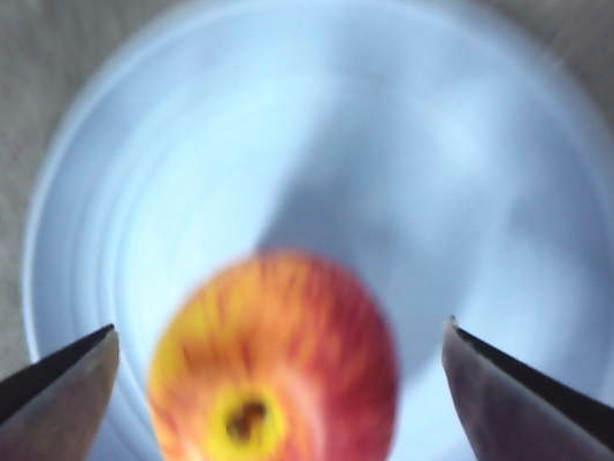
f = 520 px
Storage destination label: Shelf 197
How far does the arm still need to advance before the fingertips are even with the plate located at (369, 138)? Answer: 0.064 meters
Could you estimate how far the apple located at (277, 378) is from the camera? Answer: 0.129 meters
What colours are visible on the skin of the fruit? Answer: Red and yellow.
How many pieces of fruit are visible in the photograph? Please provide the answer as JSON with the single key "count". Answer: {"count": 1}
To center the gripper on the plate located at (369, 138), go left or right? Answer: right
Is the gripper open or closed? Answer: It is open.
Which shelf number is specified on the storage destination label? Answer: Shelf 197.
